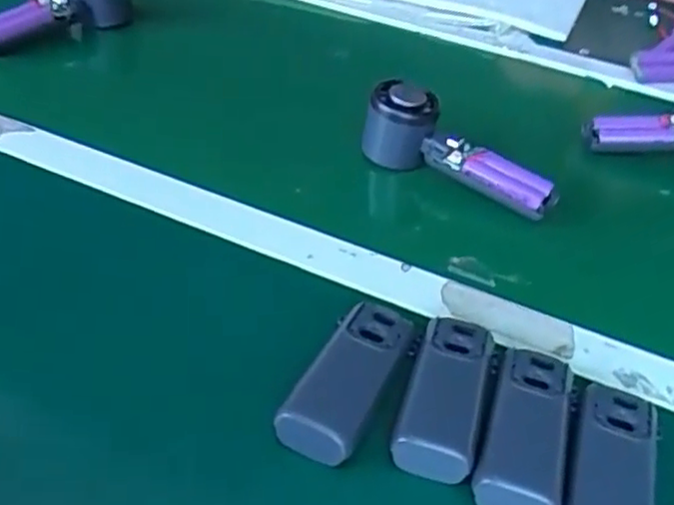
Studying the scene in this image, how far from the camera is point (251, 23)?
837 mm

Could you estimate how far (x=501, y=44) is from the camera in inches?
30.70

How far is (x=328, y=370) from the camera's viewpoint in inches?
14.35

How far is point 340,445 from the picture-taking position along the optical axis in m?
0.335

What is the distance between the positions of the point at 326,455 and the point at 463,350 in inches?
3.98

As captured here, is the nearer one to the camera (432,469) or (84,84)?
(432,469)

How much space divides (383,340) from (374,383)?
0.031m

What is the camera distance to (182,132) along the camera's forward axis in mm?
812

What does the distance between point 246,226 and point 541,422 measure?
0.785 ft

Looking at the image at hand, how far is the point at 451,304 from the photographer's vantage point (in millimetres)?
443

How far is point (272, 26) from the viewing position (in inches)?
32.04

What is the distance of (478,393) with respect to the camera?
1.166 feet

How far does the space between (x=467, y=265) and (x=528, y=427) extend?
0.492ft

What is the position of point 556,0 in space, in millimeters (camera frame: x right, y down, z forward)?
(288, -330, 896)

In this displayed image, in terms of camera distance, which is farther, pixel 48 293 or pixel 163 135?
pixel 163 135

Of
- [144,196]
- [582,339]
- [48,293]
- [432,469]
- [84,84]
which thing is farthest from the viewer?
[84,84]

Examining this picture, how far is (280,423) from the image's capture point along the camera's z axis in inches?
13.48

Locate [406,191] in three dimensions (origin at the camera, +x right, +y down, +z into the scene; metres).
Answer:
(0.057, -0.050, 0.564)

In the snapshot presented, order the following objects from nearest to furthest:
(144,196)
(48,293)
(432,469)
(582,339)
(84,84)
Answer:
(432,469) < (582,339) < (144,196) < (48,293) < (84,84)

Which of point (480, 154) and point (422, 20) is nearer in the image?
point (480, 154)

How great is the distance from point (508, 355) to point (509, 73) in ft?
1.556

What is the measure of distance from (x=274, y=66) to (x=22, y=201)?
1.063 ft

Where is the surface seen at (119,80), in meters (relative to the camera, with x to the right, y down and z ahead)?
(-0.236, -0.187, 0.765)
